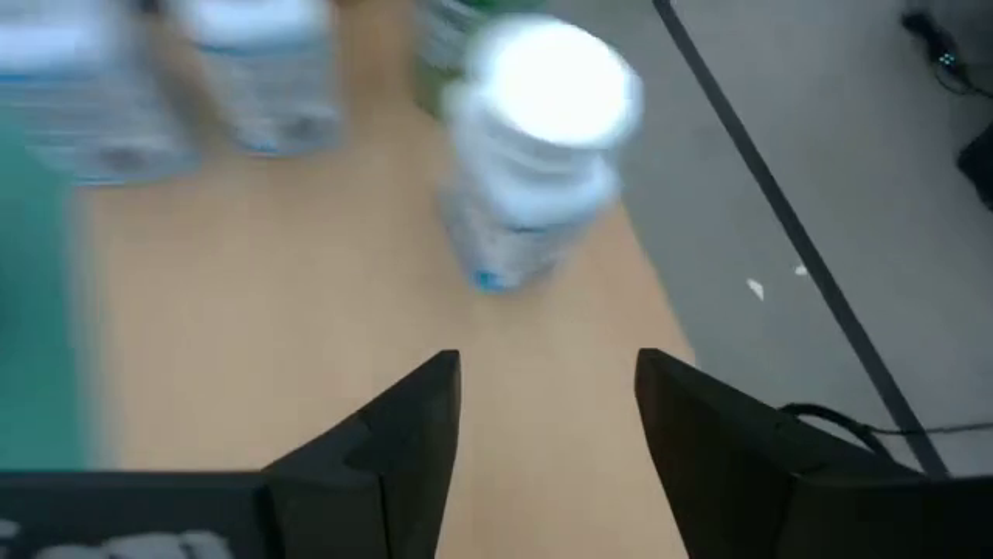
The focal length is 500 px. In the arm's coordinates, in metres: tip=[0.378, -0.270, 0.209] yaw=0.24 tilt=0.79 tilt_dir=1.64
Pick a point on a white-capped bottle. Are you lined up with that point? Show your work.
White-capped bottle: pixel (87, 106)
Spot straight below the gripper: (494, 416)
Error right in the picture ~ -0.123 m
Error up in the picture ~ 0.072 m
Picture right, in the arm's axes = (cos(yaw), sin(yaw)) = (cos(0.24), sin(0.24)) = (0.971, 0.238)
Picture up, in the arm's axes = (-sin(yaw), cos(yaw)) = (-0.238, 0.971)
Move = error right * picture right + error up * picture up = -0.123 * (0.971, 0.238) + 0.072 * (-0.238, 0.971) = (-0.137, 0.041) m
New position = tip + move = (0.378, -0.270) + (-0.137, 0.041) = (0.241, -0.229) m
Length of the move = sqrt((-0.137)**2 + 0.041**2) = 0.143 m
Lined up (within 0.02 m)? 0.143 >= 0.02, so no
